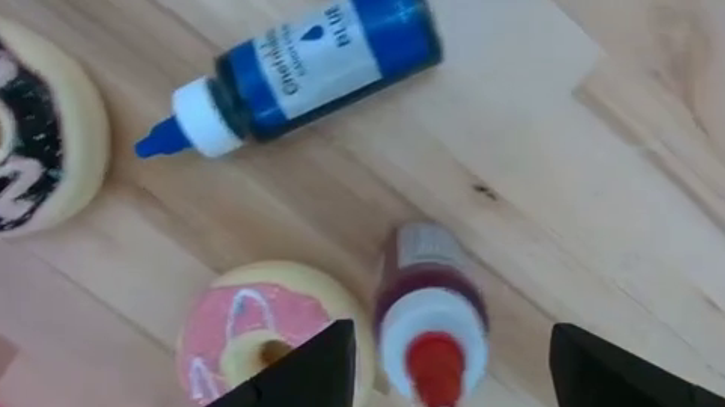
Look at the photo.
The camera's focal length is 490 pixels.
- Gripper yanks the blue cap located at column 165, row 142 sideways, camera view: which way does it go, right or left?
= right
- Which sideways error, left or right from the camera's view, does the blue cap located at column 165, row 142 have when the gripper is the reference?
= left
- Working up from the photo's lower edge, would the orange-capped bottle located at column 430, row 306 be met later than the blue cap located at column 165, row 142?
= no
